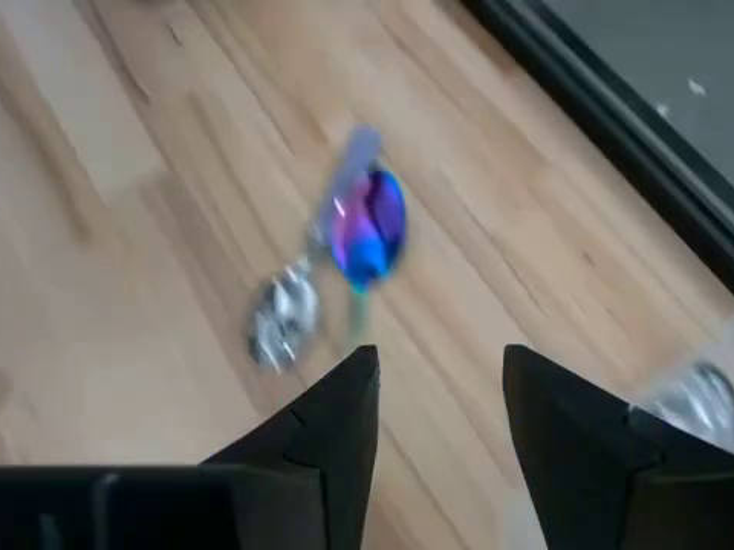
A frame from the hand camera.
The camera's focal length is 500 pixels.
Comparing how far the spot at pixel 51,385 and the spot at pixel 473,52 are from the camera, the farther is the spot at pixel 473,52.
The spot at pixel 51,385 and the spot at pixel 199,208 sit about 0.120 m from each other.
The depth of the spot at pixel 295,440 is 0.064 m.
In this image, the depth of the spot at pixel 199,208 is roughly 0.302 m.
Seen from the camera, the spot at pixel 471,126 lies at a depth of 0.336 m.
The spot at pixel 638,482 is at a depth of 0.056 m.
A straight line from the spot at pixel 473,52 to the spot at pixel 25,300 would be 0.329 m long.
